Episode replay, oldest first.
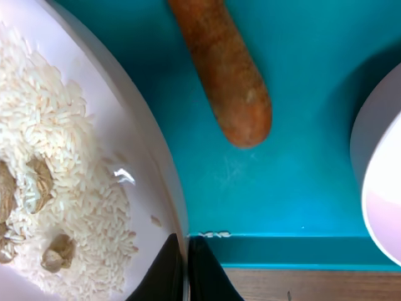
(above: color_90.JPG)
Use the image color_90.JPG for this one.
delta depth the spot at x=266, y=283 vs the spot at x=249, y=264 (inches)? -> 1.3
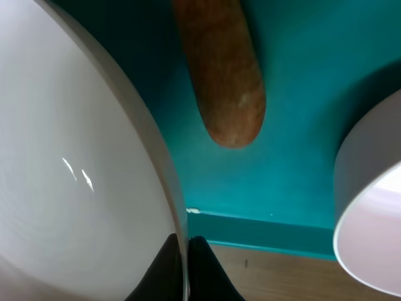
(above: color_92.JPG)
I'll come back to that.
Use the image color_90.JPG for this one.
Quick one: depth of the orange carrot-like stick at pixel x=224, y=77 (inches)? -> 4.7
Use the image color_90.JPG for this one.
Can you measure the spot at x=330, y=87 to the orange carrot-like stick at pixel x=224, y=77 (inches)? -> 2.4
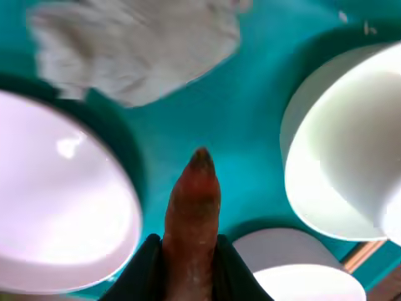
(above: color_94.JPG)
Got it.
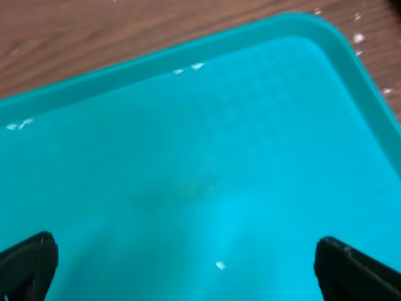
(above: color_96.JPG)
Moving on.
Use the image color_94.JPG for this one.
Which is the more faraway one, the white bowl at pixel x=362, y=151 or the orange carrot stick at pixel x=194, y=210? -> white bowl
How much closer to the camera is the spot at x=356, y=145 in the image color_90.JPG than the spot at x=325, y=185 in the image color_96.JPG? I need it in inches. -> 3.6
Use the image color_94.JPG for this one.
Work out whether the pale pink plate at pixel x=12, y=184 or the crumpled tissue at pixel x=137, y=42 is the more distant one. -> pale pink plate
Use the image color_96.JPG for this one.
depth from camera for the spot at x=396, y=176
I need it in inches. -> 9.2
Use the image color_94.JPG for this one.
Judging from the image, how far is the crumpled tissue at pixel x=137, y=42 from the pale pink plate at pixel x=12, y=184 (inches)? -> 5.7
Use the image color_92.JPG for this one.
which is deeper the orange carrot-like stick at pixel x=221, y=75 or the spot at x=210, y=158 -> spot at x=210, y=158
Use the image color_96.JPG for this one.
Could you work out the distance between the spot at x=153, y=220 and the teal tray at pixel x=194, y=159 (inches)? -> 2.3
